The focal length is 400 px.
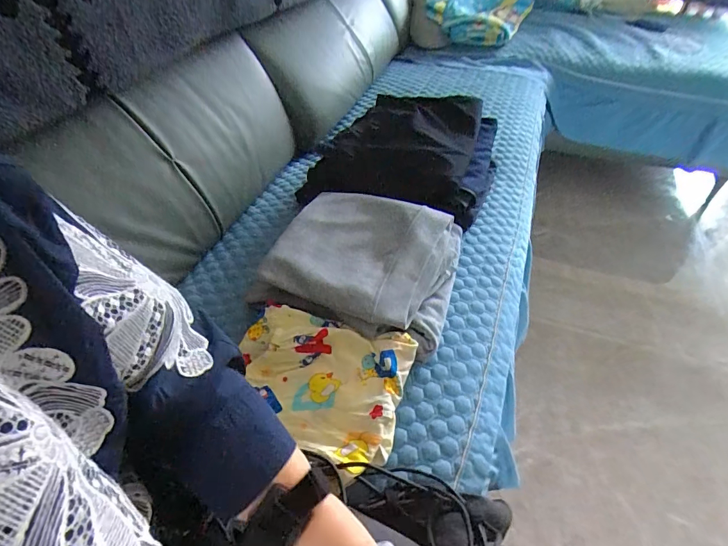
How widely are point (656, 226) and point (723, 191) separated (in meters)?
0.229

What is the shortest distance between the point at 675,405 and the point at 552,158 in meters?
0.883

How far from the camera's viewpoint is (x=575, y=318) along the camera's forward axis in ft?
4.006

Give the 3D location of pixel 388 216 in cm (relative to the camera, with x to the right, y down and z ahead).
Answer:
(4.1, -9.3, 66.6)

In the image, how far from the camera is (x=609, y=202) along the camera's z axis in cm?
154.9

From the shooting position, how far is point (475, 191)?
2.395 ft

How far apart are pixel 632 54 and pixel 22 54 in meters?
2.028

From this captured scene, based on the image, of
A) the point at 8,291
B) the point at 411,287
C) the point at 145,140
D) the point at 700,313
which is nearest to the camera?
the point at 8,291

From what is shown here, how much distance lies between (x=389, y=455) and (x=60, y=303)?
0.393 m

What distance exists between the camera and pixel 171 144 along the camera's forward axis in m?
0.682

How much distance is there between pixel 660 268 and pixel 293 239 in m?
1.571

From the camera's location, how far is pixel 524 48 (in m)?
1.576

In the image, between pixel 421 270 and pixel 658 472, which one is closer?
pixel 421 270

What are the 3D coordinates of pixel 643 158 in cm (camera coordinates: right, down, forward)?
(101.8, -41.7, 146.2)

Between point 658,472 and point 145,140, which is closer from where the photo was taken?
point 145,140

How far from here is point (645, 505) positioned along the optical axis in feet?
2.813

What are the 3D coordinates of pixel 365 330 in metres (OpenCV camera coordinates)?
(0.002, 0.078, 0.548)

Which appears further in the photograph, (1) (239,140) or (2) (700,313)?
(2) (700,313)

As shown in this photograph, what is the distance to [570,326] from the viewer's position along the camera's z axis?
3.922 feet

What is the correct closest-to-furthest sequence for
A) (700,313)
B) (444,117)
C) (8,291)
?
(8,291)
(444,117)
(700,313)

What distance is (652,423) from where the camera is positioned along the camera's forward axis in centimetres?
97.8

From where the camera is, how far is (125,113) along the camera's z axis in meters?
0.619

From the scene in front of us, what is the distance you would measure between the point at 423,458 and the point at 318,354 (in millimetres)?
185
